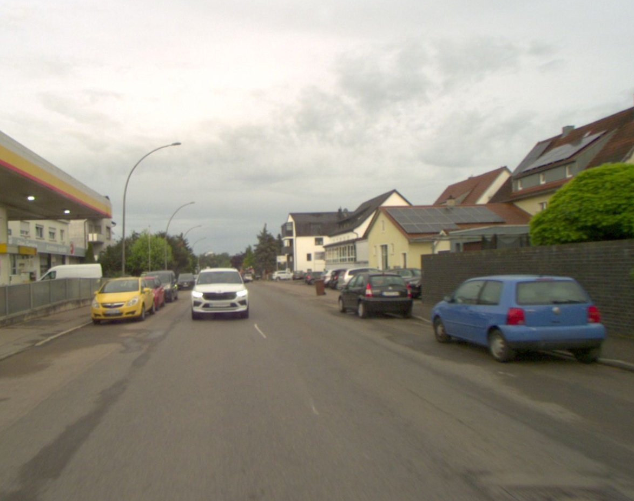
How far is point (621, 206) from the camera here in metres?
13.6

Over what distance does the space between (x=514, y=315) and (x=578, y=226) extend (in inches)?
273

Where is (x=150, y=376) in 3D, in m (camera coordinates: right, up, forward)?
(-2.78, -2.07, 7.58)

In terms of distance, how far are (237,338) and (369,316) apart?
5.86 metres

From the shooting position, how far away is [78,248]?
161 ft

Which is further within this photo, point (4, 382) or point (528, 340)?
point (528, 340)

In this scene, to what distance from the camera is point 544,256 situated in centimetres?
1362

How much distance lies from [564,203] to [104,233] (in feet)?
188

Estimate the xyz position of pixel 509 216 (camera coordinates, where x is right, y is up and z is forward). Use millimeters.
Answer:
(14104, 2528, 42312)

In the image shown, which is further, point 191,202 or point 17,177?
point 191,202

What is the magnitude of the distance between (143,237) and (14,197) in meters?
41.6

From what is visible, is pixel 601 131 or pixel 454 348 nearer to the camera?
pixel 454 348

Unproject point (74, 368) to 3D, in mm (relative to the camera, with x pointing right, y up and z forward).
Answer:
(-4494, -2156, 8239)

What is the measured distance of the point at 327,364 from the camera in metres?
8.88

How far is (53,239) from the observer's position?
43795 millimetres

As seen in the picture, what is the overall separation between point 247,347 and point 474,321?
446 cm

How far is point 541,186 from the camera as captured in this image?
41898 millimetres

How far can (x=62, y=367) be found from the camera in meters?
8.36

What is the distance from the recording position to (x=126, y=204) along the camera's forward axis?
99.8 feet

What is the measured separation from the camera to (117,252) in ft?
194

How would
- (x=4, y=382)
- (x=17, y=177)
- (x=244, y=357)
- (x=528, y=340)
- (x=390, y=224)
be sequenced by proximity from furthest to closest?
1. (x=390, y=224)
2. (x=17, y=177)
3. (x=244, y=357)
4. (x=528, y=340)
5. (x=4, y=382)

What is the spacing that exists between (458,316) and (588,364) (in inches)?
84.8

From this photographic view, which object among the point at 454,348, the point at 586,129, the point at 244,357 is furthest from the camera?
the point at 586,129
